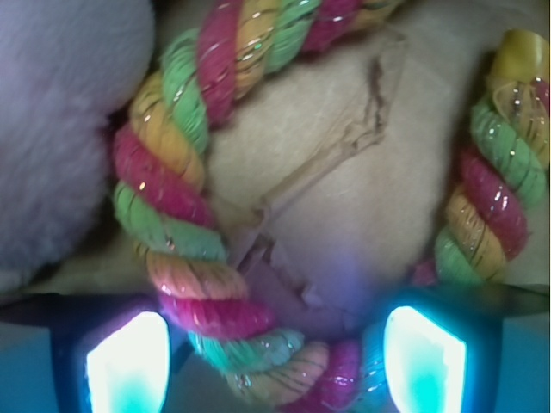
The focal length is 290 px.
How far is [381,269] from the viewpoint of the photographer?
0.060 metres

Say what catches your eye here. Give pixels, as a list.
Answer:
- pink plush toy [60,111]
- multicolored rope [173,197]

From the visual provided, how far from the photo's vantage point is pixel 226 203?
6.1 centimetres

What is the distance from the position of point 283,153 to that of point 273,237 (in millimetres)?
18

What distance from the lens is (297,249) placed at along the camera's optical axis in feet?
0.199

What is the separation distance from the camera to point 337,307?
61 mm

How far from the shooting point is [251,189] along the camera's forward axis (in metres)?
0.060

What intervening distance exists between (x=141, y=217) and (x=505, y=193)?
72mm

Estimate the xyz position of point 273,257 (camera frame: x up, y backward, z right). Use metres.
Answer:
(-0.010, -0.061, 0.002)

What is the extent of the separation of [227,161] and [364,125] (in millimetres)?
30

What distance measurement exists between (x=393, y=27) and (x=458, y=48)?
0.015 meters

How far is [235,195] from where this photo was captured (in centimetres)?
6.1

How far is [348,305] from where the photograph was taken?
2.40 inches

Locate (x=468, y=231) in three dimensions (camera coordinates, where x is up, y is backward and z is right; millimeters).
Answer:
(-4, -53, 40)

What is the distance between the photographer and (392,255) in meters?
0.060
